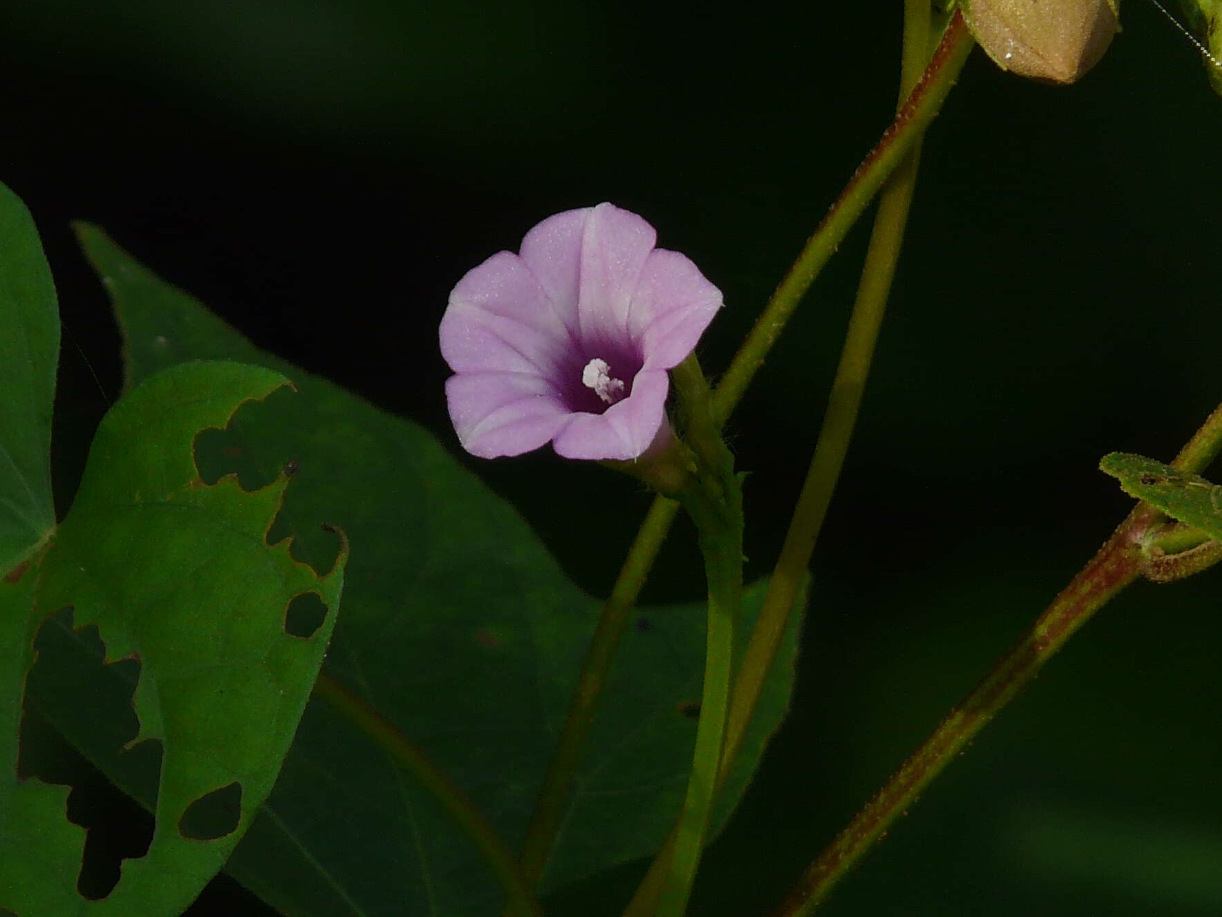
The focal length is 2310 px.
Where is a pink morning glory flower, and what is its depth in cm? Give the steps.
Position in the image: (572, 338)
Opposite edges: (457, 431), (680, 253)
Apparent span = sqrt((680 - 457)**2 + (431 - 253)**2) = 285 px
True span ~ 1.6 cm
Distance from the camera = focal length * true span / apparent span = 2310 * 1.6 / 285 = 13.0 cm
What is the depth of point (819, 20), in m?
0.178
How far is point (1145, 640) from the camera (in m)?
0.179
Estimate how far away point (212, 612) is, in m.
0.124
